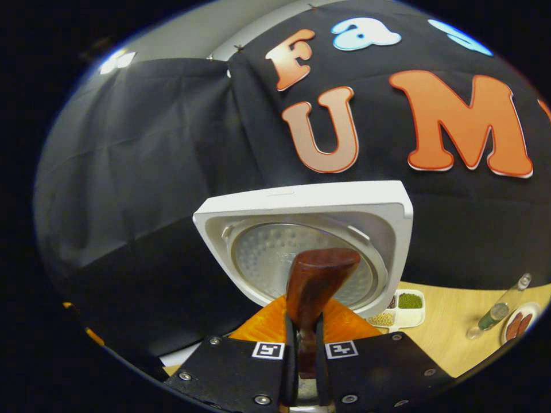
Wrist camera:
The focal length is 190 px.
Between the surface at (213,296) and the surface at (163,272), which is further from where the shot was taken? surface at (213,296)
Which is the more distant of the surface at (398,322) and the surface at (237,172)? surface at (237,172)
So how far away from us is the surface at (325,213) in this picture, in meters? Digits only. 0.131
So which is further, the surface at (235,303) or the surface at (399,238)? surface at (235,303)
Using depth, how far is the surface at (325,213) from the surface at (163,272), in meters? Digits only. 0.693
need distance the surface at (235,303) to the surface at (399,238)
I need it in meters. Digits only. 0.854
